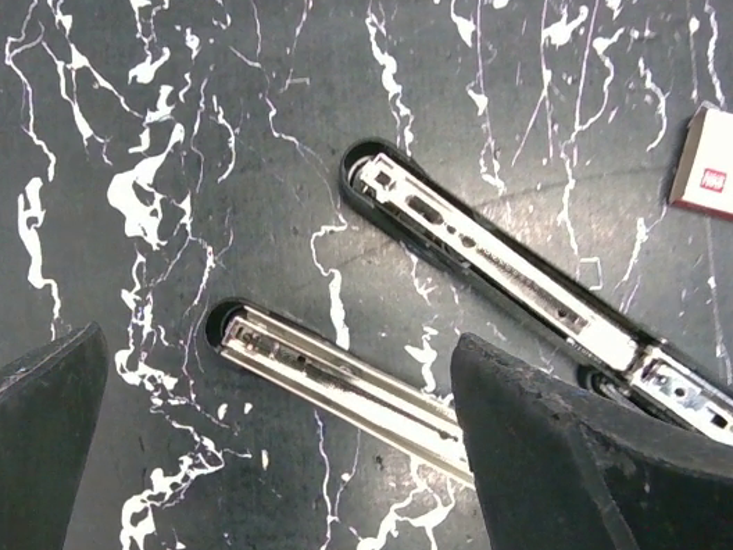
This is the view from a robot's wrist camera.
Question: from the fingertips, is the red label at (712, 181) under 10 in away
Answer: yes

